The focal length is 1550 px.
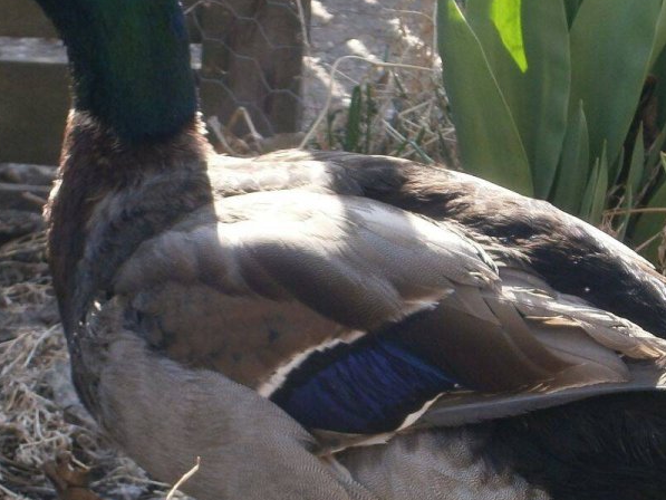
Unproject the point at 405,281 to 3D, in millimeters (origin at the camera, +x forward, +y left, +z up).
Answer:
(2554, -119, -53)

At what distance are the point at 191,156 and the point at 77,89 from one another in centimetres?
29

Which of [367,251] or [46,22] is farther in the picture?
[46,22]

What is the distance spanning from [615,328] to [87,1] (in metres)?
1.25

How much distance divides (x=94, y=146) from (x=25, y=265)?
4.63 ft

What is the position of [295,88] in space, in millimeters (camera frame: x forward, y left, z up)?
(4533, 110, 464)

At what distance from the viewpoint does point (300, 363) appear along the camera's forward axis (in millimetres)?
2577

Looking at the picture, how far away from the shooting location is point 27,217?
4.53 metres

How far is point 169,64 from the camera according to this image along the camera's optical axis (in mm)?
3080

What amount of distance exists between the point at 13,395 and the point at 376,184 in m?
1.26

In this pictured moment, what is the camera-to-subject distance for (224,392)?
103 inches

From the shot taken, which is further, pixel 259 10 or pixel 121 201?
pixel 259 10

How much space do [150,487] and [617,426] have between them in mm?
1252

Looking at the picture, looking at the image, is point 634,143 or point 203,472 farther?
point 634,143

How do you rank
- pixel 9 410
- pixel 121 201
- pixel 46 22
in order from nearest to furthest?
pixel 121 201 → pixel 9 410 → pixel 46 22

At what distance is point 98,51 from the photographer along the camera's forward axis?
3080 millimetres

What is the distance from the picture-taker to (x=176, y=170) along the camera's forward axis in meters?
3.01

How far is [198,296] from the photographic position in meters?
2.65

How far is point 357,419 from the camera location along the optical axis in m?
2.54

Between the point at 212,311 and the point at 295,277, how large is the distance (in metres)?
0.16

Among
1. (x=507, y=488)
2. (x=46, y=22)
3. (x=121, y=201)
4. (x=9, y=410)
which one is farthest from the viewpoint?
(x=46, y=22)

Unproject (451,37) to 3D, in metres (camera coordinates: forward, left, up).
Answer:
(3.35, -0.25, 0.45)

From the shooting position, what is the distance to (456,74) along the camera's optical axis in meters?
3.37
